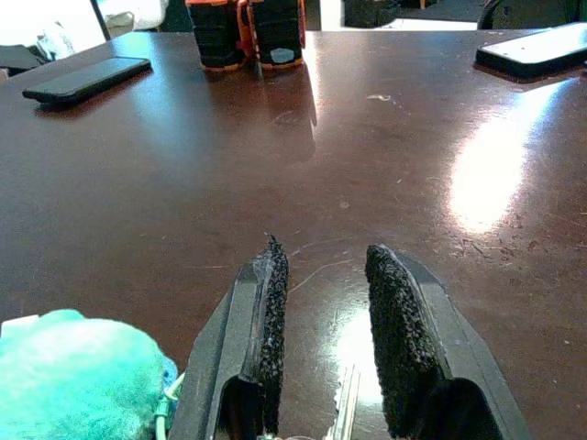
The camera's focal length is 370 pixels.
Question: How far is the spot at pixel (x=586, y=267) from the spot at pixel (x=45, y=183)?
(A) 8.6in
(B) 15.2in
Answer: B

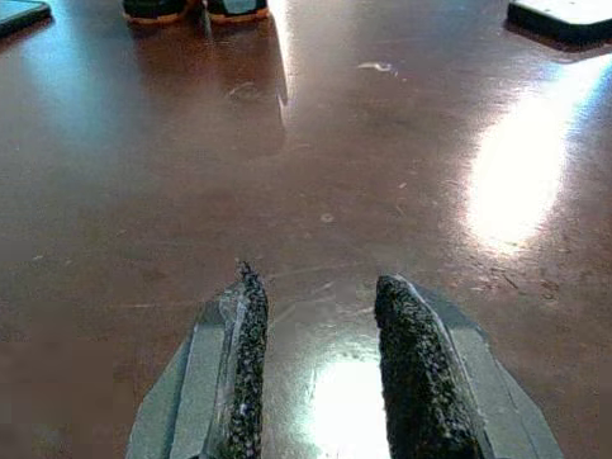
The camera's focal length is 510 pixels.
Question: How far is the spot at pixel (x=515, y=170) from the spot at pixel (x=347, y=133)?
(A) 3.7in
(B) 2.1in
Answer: A

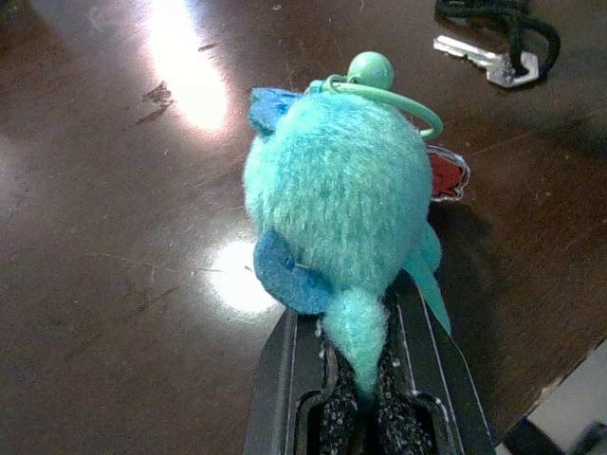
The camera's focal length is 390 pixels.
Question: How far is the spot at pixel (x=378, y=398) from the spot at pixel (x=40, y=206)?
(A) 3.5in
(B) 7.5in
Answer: B

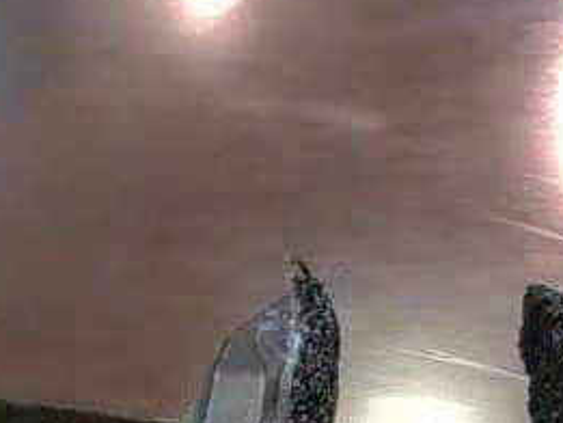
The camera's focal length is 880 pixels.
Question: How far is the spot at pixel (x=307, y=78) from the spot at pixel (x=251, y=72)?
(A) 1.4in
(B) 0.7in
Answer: B

